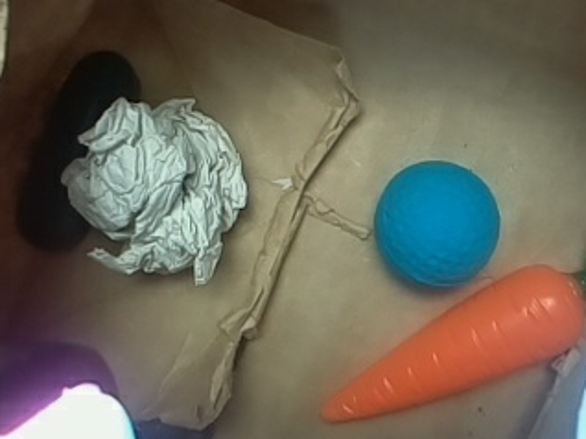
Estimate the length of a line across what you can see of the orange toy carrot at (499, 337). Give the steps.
Actual span ≈ 2.9 cm
Edge pixels: (478, 289), (515, 372)
Span in pixels = √((515 - 478)² + (372 - 289)²) = 91 px
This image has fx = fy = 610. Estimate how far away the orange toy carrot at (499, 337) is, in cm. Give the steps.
Depth = focal length · actual span / span in pixels = 610 · 2.9 / 91 = 19.4 cm
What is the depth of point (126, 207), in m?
0.18
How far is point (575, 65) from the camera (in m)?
0.21
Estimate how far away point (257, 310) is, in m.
0.21
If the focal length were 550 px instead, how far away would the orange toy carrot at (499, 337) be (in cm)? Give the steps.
Depth = focal length · actual span / span in pixels = 550 · 2.9 / 91 = 17.5 cm
